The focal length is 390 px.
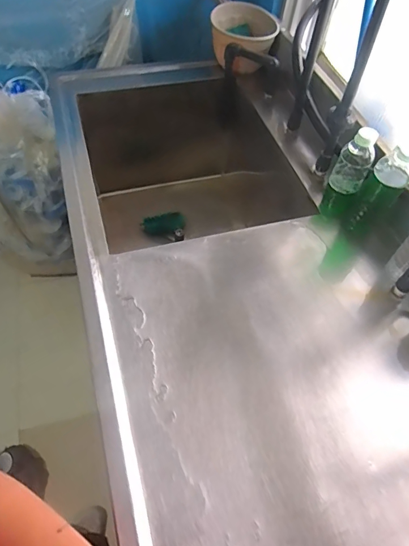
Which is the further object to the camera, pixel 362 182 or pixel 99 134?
pixel 99 134

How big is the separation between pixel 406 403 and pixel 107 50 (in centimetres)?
110.5

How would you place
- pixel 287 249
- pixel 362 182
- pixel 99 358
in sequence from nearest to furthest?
pixel 99 358, pixel 362 182, pixel 287 249

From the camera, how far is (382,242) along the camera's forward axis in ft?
2.56

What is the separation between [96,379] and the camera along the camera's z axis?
1.856 ft

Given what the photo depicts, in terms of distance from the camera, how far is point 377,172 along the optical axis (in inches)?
25.57

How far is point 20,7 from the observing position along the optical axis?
95.8 cm

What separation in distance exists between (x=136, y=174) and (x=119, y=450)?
907 millimetres

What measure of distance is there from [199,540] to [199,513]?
0.088 feet

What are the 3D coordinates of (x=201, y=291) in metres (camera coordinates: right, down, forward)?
(-0.006, 0.031, 0.665)

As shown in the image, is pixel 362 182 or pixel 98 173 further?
pixel 98 173

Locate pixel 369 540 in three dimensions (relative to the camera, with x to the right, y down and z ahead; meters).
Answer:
(0.203, 0.329, 0.479)

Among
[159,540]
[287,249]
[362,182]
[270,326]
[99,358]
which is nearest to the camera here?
[159,540]

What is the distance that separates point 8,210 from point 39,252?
19.2cm

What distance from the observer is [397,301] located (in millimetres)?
687

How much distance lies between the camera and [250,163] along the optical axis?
4.127 feet

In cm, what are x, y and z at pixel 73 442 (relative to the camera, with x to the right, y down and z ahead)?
(-44.0, 57.0, 130.2)

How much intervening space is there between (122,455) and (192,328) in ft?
0.68

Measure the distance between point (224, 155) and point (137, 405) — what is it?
2.923 feet

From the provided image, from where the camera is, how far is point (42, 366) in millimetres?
1536

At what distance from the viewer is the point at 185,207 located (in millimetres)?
1248

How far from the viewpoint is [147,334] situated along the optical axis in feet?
2.01

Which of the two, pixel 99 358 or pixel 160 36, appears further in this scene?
pixel 160 36
